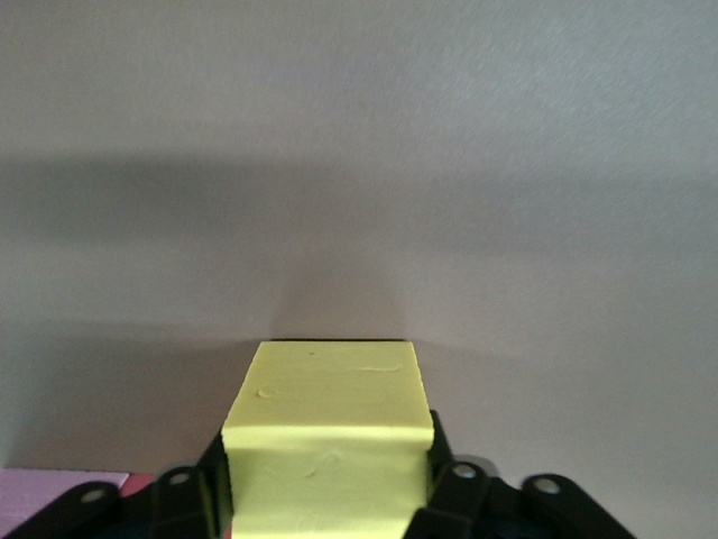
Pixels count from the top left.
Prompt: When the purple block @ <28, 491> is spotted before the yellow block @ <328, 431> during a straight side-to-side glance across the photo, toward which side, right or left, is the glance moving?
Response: right

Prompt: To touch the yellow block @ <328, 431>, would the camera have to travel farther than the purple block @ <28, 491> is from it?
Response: no

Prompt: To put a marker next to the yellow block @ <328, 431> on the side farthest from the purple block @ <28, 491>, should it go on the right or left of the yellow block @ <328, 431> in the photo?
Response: right

